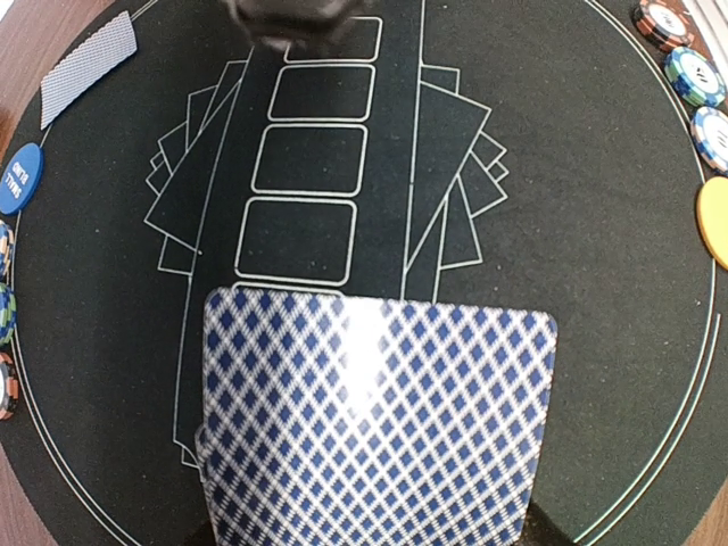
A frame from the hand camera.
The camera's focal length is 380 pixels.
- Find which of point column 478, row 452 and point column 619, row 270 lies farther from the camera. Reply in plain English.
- The more distant is point column 619, row 270.
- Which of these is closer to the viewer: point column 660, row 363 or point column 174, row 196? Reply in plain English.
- Point column 660, row 363 sits closer.
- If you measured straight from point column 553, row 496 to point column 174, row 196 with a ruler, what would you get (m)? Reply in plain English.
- It's about 0.202 m.
